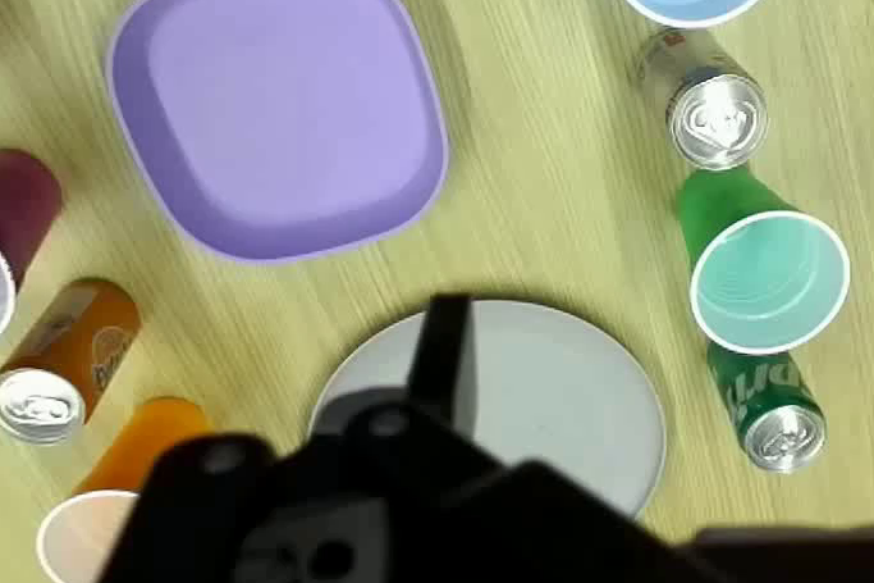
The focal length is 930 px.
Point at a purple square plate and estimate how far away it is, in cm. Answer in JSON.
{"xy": [282, 103], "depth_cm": 58.1}
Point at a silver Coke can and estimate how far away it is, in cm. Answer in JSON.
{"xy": [709, 106], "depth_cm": 49.8}
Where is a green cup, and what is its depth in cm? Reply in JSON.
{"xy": [768, 281], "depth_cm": 59.5}
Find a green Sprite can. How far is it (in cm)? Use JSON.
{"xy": [773, 410], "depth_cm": 58.5}
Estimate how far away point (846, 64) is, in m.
0.606
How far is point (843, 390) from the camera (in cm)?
71.6
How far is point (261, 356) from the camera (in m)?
0.658
